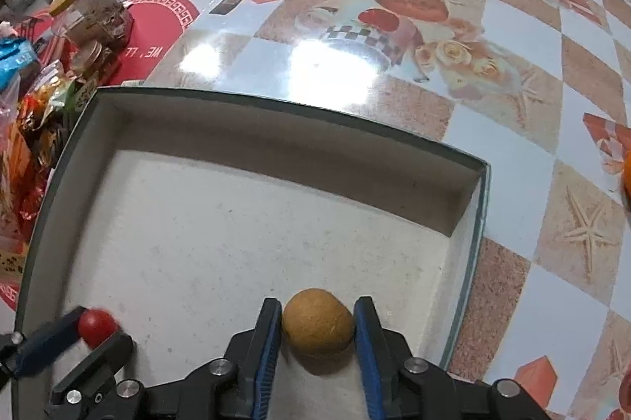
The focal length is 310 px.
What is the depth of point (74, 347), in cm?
13.7
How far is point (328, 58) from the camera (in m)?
0.160
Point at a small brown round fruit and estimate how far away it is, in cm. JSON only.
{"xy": [316, 323], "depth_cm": 10.4}
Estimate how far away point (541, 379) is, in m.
0.111
